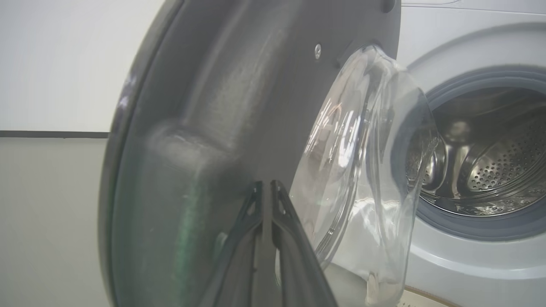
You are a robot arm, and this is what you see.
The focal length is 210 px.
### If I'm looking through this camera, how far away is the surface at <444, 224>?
438 mm.

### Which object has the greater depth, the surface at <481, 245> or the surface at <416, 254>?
The surface at <416, 254>.

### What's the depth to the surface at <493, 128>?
359 mm.

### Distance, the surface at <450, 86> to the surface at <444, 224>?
286 mm.

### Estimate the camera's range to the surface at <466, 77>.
347 mm.

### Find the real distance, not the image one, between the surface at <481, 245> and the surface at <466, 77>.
334 mm.

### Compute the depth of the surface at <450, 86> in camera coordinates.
363 mm.

